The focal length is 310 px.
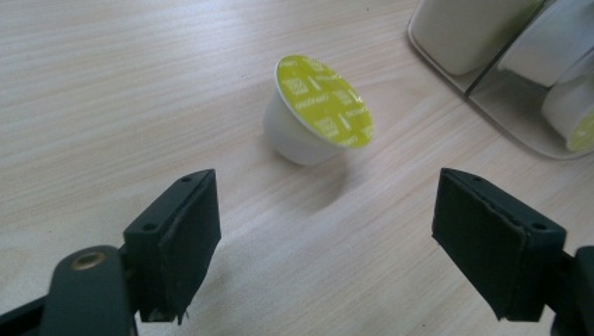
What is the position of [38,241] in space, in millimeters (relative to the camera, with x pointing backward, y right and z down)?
(-117, -101, 28)

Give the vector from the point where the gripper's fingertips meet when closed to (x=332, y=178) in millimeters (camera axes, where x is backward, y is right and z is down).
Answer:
(-40, 8, -2)

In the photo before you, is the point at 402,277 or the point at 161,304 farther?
the point at 402,277

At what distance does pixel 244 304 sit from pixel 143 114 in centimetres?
10.6

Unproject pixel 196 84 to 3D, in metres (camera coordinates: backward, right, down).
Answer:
(-0.171, -0.056, -0.047)

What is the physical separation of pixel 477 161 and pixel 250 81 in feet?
0.46

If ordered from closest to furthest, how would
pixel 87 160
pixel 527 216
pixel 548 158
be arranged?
pixel 527 216 → pixel 87 160 → pixel 548 158

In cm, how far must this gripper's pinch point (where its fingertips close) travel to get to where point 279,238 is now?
3.5

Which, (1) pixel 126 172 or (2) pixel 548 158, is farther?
(2) pixel 548 158

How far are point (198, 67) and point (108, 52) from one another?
0.05 meters

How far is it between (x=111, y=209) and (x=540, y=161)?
235 millimetres

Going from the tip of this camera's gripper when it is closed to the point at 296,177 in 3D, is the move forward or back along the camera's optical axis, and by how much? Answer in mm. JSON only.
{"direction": "forward", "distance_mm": 37}

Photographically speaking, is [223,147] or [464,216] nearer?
[464,216]

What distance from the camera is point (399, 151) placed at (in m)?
0.17

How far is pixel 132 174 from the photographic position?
13.7cm

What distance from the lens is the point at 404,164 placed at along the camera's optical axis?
0.17 metres

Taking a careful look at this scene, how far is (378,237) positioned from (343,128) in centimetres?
5.4

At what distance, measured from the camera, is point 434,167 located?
0.552ft

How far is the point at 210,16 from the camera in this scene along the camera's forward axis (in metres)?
0.20

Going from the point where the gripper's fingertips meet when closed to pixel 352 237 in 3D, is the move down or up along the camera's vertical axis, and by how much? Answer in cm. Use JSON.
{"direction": "down", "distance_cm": 2.4}

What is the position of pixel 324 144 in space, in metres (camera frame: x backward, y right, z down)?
(-0.127, 0.011, -0.010)

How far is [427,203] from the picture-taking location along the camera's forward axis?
0.510 feet

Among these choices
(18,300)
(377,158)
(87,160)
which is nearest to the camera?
(18,300)

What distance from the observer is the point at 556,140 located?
192mm

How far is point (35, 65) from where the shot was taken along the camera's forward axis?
159 mm

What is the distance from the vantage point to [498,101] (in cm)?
20.4
